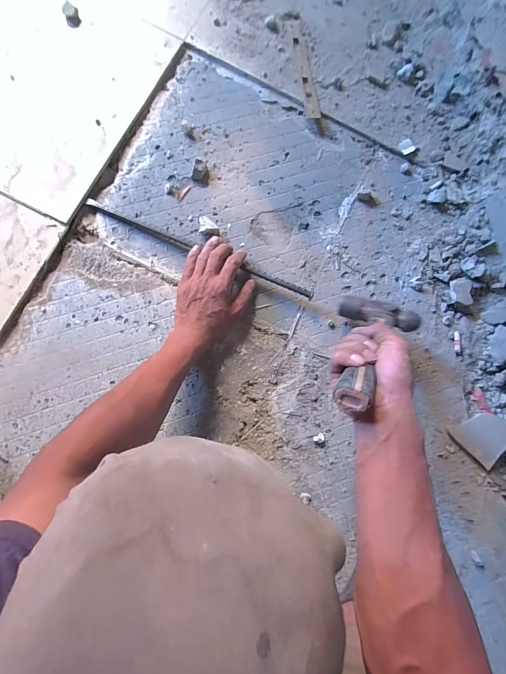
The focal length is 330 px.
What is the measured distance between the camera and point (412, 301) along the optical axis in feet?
1.856

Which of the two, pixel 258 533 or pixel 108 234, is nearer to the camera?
pixel 258 533

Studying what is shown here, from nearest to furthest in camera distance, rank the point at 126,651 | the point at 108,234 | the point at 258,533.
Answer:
the point at 126,651 → the point at 258,533 → the point at 108,234

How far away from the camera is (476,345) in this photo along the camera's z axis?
22.61 inches

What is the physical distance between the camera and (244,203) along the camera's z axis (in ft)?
1.841

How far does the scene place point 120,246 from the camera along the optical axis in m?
0.532

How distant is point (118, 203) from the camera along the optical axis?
53.8 centimetres

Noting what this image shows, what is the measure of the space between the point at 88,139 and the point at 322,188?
397mm

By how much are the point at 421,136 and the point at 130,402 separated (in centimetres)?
66.4

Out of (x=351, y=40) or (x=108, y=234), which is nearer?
(x=108, y=234)

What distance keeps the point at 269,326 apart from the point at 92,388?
0.288m

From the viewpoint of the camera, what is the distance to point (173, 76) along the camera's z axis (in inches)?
22.70

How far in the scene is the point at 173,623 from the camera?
9.0 cm

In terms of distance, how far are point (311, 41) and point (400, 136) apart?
24.0 centimetres

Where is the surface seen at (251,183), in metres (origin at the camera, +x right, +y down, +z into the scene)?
(-0.003, -0.264, 0.567)

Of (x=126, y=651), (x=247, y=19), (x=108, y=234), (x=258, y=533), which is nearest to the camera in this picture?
(x=126, y=651)

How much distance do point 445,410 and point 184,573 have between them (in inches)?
22.06

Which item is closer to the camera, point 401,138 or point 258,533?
point 258,533

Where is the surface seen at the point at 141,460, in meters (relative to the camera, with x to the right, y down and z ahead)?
(-0.045, 0.050, 0.133)

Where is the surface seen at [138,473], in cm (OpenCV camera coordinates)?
(-4.3, 5.1, 12.4)

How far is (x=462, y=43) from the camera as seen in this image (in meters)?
0.557

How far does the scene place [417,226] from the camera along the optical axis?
587 millimetres

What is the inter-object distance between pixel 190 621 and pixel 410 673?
273 mm
